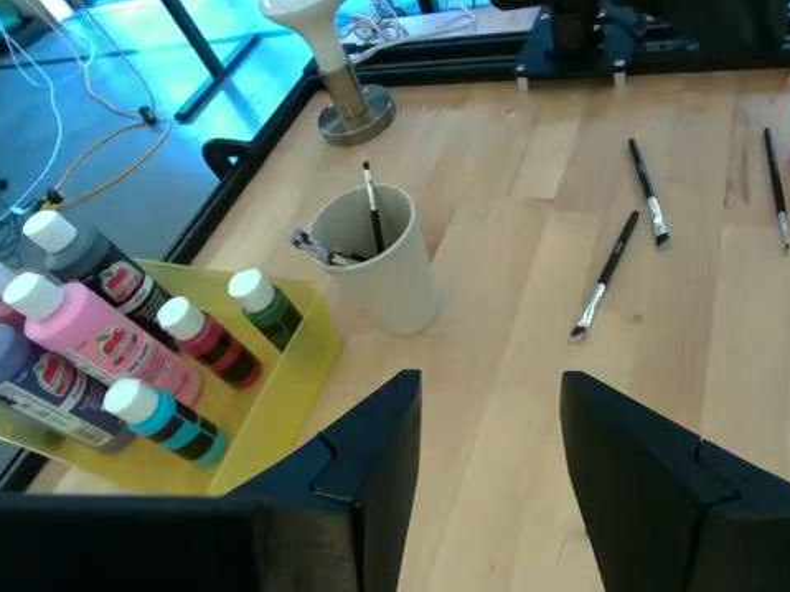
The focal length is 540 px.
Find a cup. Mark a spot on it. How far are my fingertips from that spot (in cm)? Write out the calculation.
Where the fingertips would meet: pixel (489, 393), depth: about 11.0 cm
Cup: pixel (386, 284), depth: about 38.2 cm
Ahead = object depth - fingertip depth = 38.2 - 11.0 = 27.2 cm
Right of the fingertips: about -4.8 cm
Down from the fingertips: about -3.0 cm
Straight-line distance = sqrt(ahead^2 + right^2 + down^2) = sqrt(27.2^2 + (-4.8)^2 + (-3.0)^2) = 27.8 cm
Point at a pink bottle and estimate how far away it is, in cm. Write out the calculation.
Location: (75, 325)
Edges: (10, 285), (196, 395)
Size in the image = sqrt((196 - 10)^2 + (395 - 285)^2) = 216 px
Actual size: about 16.0 cm
Distance from the camera = focal length * actual size / size in the image = 540 * 16.0 / 216 = 40.0 cm
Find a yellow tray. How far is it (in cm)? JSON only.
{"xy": [261, 413], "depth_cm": 37.0}
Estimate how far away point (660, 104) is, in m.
0.530
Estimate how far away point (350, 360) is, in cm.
45.1
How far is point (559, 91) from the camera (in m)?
0.590
